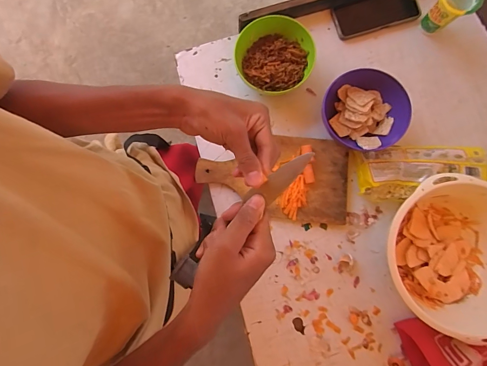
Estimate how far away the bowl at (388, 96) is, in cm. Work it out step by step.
Edges: (321, 109), (412, 109)
Physical span ≈ 17.3 cm
Apparent span = 412 - 321 = 91 px
Focal length ≈ 310 px
Distance from the camera = focal length * physical span / apparent span = 310 * 17.3 / 91 = 58.9 cm
